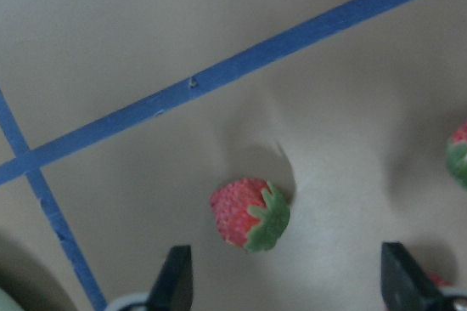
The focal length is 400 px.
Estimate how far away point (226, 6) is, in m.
0.172
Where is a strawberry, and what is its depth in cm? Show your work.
Location: (250, 210)
Edges: (216, 225), (287, 204)
Size in the image = √((287 − 216)² + (225 − 204)²) = 74 px
Actual size ≈ 3.4 cm
Depth = focal length × actual size / size in the image = 400 × 3.4 / 74 = 18.4 cm
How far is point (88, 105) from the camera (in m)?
0.193
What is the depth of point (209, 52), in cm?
17.7
